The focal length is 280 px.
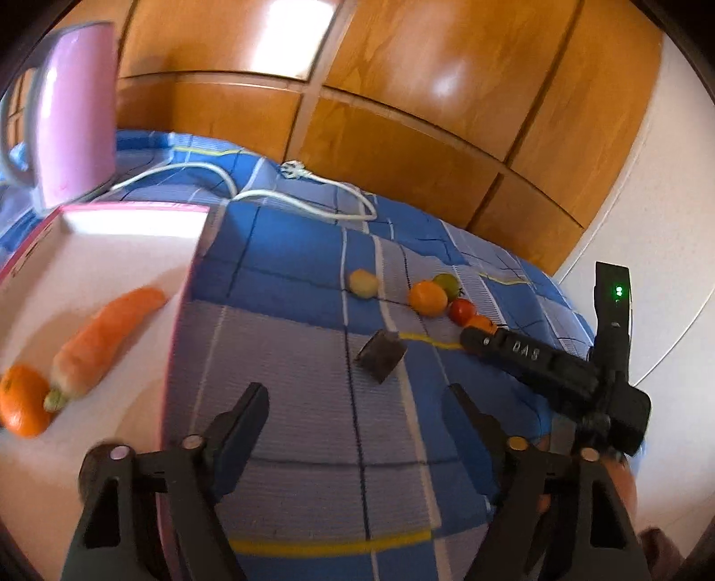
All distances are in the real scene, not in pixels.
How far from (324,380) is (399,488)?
8.4 centimetres

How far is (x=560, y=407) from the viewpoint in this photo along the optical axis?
0.131 m

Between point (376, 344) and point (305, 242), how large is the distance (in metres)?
0.141

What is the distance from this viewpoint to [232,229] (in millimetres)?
240

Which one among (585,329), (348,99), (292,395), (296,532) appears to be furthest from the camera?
(585,329)

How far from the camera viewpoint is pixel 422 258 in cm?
34.4

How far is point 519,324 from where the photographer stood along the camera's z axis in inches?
12.89

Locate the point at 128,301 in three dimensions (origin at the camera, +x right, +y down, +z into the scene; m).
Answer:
(-0.138, -0.006, 0.125)

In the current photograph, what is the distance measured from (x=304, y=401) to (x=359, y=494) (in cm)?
6.3

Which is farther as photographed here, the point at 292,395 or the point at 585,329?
the point at 585,329

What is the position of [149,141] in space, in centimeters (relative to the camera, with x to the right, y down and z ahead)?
(-33.8, -27.8, 29.0)

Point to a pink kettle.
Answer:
(74, 115)

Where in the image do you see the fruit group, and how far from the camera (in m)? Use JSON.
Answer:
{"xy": [428, 296], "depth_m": 0.253}

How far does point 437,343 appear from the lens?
0.241 m

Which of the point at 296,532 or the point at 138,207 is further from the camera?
the point at 138,207

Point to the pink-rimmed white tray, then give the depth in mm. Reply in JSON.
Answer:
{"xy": [141, 365], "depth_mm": 122}

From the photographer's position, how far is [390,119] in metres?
0.367

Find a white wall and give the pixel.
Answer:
(670,250)

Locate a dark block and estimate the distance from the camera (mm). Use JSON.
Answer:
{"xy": [381, 355], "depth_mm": 174}

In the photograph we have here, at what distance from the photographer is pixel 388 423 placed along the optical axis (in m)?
0.164

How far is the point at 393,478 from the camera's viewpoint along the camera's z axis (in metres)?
0.136

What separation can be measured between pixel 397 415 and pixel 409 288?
152 millimetres

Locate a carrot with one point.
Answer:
(101, 337)
